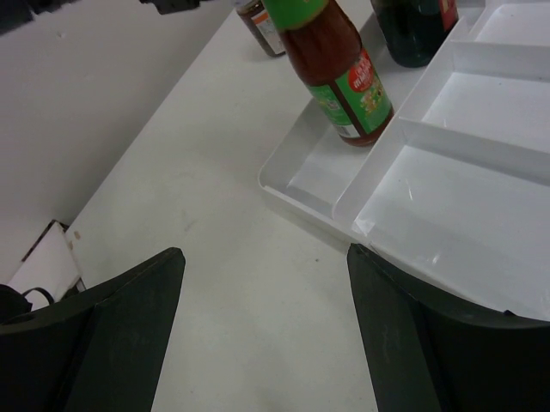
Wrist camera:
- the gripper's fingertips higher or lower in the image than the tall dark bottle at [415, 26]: lower
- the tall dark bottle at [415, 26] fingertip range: 26 centimeters
